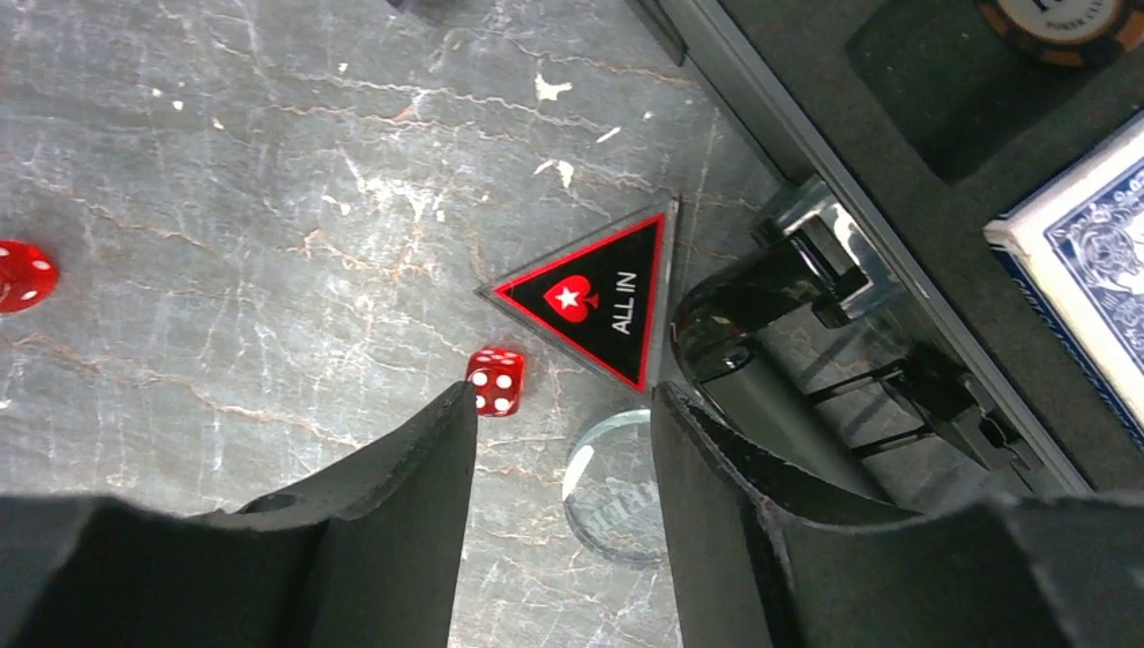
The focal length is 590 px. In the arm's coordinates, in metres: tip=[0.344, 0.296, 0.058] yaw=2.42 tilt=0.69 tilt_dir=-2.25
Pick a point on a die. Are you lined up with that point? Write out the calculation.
Die: at (495, 382)
Where the gripper would land if it went straight down: (568, 352)
Offset right in the picture ≈ -0.024 m
Offset up in the picture ≈ -0.011 m
Picture right, in the arm's axes = (cos(yaw), sin(yaw)) = (cos(2.42), sin(2.42)) = (-0.751, 0.661)
Picture up, in the arm's axes = (-sin(yaw), cos(yaw)) = (-0.661, -0.751)
Move = offset right × picture right + offset up × picture up = -0.024 × (-0.751, 0.661) + (-0.011) × (-0.661, -0.751) = (0.025, -0.008) m
Goal = tip + move = (0.344, 0.296) + (0.025, -0.008) = (0.369, 0.288) m
Length of the move = √(0.025² + (-0.008)²) = 0.026 m
Lined up (within 0.02 m)? 0.026 ≥ 0.02, so no
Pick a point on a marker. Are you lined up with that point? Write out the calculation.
Marker: at (594, 297)
Where the gripper would land if it went straight down: (568, 352)
Offset right in the picture ≈ 0.008 m
Offset up in the picture ≈ 0.019 m
Picture right, in the arm's axes = (cos(yaw), sin(yaw)) = (cos(2.42), sin(2.42)) = (-0.751, 0.661)
Picture up, in the arm's axes = (-sin(yaw), cos(yaw)) = (-0.661, -0.751)
Move = offset right × picture right + offset up × picture up = 0.008 × (-0.751, 0.661) + 0.019 × (-0.661, -0.751) = (-0.019, -0.009) m
Goal = tip + move = (0.344, 0.296) + (-0.019, -0.009) = (0.325, 0.287) m
Length of the move = √((-0.019)² + (-0.009)²) = 0.021 m
Lined up (within 0.02 m)? 0.021 ≥ 0.02, so no
